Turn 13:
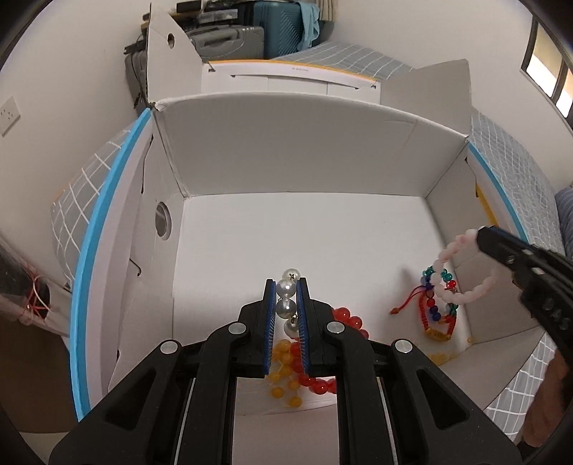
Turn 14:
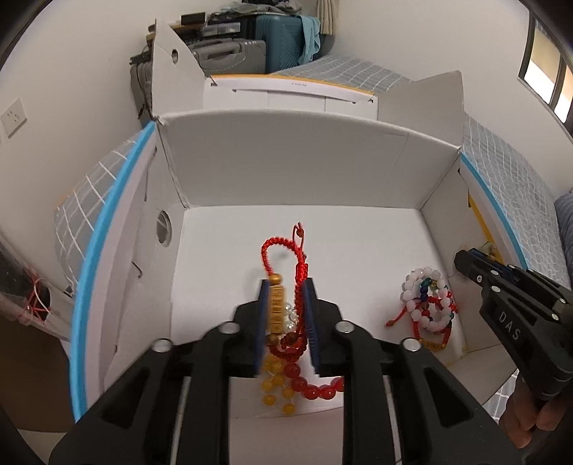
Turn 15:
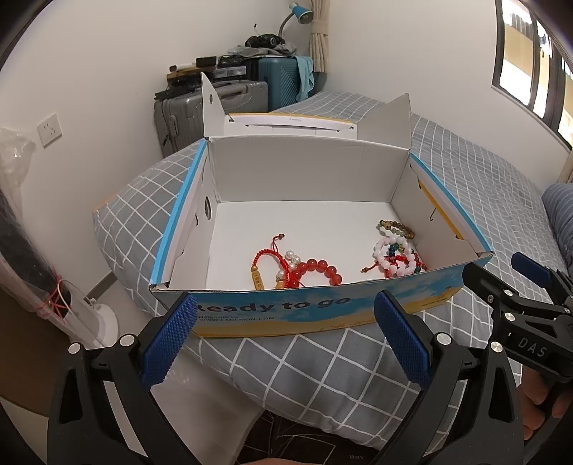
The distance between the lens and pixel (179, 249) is 17.8 cm.
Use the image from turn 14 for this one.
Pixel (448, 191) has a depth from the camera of 22.5 cm.
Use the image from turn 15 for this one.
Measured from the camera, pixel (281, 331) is 21.0 cm away.
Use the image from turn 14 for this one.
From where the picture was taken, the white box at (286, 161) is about 20.4 cm away.
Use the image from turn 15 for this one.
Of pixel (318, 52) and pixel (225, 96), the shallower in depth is pixel (225, 96).
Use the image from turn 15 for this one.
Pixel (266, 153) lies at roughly 30.6 cm from the camera.
